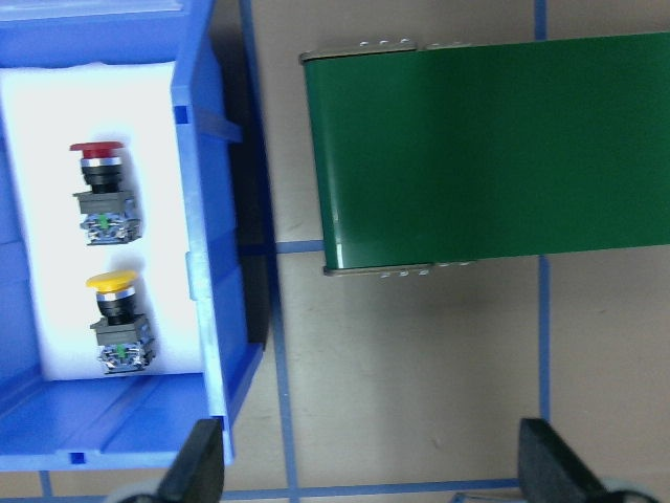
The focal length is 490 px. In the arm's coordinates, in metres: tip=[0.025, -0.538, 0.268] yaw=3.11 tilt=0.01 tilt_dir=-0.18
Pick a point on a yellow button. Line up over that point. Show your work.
Yellow button: pixel (117, 280)
Where the gripper would land: (357, 283)
Gap right in the image ≈ -0.189 m
Gap up in the image ≈ 0.016 m
Image right, in the arm's axes = (cos(yaw), sin(yaw)) = (cos(3.11), sin(3.11)) = (-1.000, 0.032)
Image up, in the arm's axes = (-sin(yaw), cos(yaw)) = (-0.032, -1.000)
Move = gap right × image right + gap up × image up = -0.189 × (-1.000, 0.032) + 0.016 × (-0.032, -1.000) = (0.188, -0.022) m
Target = tip + move = (0.025, -0.538) + (0.188, -0.022) = (0.213, -0.560) m
Length of the move = √(0.188² + (-0.022)²) = 0.189 m
Lined up already (within 0.02 m)? 0.189 ≥ 0.02, so no
